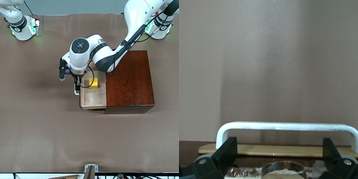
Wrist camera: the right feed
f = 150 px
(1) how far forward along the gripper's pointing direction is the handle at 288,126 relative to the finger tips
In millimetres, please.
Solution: 14
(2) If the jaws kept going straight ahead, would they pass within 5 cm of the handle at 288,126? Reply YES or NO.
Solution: YES
